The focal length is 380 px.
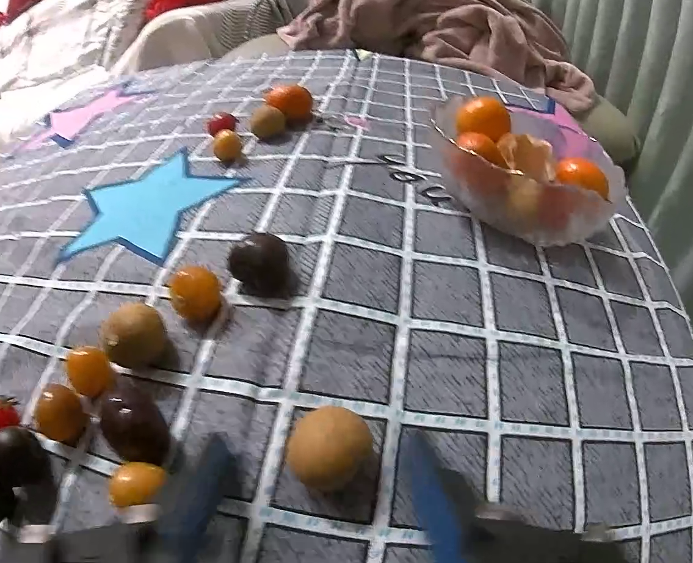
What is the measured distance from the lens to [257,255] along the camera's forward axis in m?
0.152

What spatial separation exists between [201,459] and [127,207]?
187 mm

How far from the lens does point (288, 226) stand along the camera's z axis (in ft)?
0.639

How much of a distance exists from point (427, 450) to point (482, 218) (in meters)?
0.142

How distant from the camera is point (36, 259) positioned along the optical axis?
0.180m

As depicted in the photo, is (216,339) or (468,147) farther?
(468,147)

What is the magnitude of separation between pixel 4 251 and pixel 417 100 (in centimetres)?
38.5

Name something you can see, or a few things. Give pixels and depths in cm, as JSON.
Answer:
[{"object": "tan round fruit", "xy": [329, 448], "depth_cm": 9.7}]

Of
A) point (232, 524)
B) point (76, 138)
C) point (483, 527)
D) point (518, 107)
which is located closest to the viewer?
point (483, 527)

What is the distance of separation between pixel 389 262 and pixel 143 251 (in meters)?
0.128

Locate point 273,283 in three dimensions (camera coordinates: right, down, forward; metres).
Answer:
(-0.030, 0.000, 0.156)

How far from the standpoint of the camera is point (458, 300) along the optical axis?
165mm

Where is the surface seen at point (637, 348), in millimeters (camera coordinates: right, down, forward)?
(154, 27, 152)

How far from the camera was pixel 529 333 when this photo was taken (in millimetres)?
155

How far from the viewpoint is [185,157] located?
0.829 ft

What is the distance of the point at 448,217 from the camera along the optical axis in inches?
8.15

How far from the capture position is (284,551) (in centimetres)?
9.1

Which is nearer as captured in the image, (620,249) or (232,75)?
(620,249)
